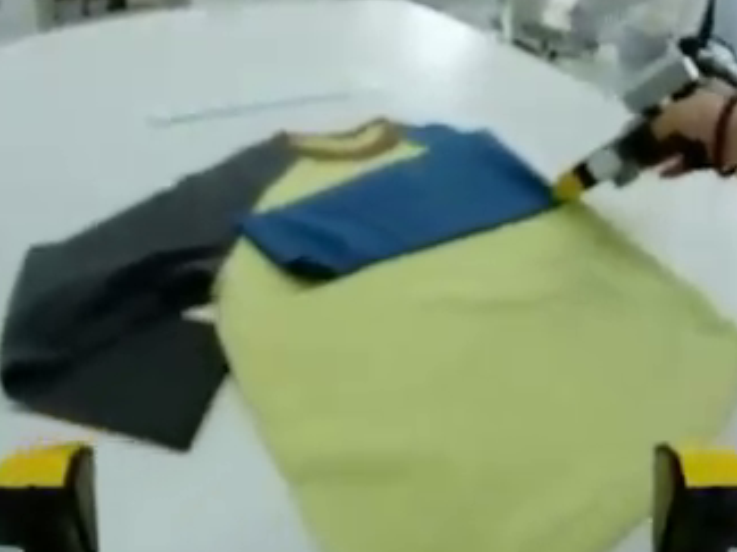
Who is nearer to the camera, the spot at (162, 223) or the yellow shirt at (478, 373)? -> The yellow shirt at (478, 373).
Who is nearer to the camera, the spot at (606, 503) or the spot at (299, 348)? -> The spot at (606, 503).
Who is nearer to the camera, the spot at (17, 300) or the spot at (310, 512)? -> The spot at (310, 512).
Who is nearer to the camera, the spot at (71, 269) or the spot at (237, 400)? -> The spot at (237, 400).
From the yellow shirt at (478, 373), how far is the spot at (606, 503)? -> 11.2 centimetres.
